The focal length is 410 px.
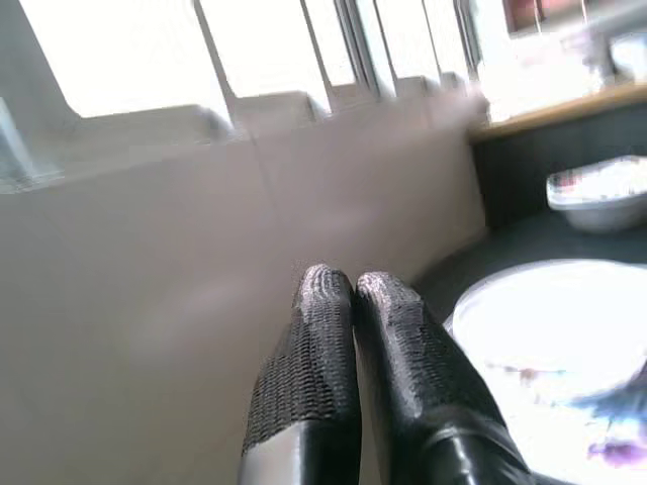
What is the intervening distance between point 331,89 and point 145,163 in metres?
0.357

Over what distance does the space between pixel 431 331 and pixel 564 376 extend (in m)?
0.274

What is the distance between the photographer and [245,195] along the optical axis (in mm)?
366

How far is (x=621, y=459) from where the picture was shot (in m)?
0.225

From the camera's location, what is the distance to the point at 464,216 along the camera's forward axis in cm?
76.1

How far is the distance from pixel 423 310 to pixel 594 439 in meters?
0.242

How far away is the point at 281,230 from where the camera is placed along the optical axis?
0.396 meters

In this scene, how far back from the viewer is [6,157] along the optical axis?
28.3cm

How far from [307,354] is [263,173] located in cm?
34.1

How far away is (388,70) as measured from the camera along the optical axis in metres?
0.727

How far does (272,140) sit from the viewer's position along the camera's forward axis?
406 mm

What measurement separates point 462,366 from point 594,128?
0.852 metres

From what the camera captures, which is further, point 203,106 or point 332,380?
point 203,106

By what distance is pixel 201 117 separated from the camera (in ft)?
1.327

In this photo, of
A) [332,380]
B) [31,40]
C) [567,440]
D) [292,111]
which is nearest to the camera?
[332,380]

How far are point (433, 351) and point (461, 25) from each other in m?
1.021

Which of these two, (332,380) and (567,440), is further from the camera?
(567,440)

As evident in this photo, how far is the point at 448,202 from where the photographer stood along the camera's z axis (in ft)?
2.420

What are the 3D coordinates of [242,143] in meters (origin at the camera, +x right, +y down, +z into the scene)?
(-0.077, -0.090, 0.374)

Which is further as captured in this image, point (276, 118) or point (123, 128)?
point (276, 118)

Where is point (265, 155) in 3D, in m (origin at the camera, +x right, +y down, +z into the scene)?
(-0.058, -0.084, 0.394)

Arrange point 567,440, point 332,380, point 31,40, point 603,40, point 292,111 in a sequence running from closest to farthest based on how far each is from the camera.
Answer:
point 332,380 → point 567,440 → point 31,40 → point 292,111 → point 603,40

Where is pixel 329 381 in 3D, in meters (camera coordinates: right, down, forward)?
(0.000, 0.020, 0.060)
